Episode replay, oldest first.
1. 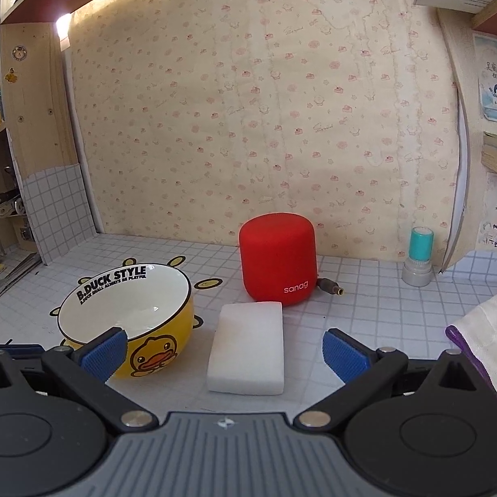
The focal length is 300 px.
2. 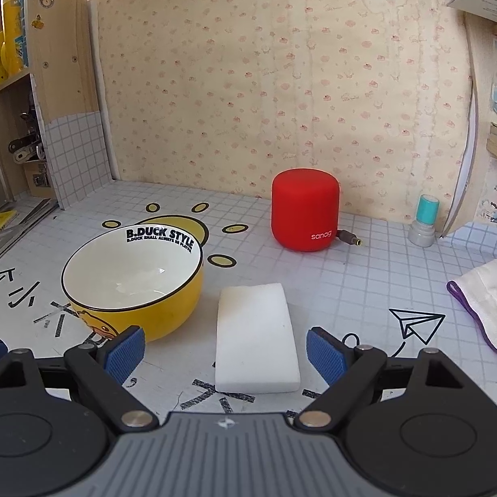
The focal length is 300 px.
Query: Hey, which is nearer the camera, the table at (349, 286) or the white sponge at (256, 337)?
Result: The white sponge
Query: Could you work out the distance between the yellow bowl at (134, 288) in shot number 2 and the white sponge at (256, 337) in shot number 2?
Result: 0.120 metres
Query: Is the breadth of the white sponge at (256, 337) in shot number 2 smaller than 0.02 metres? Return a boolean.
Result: False
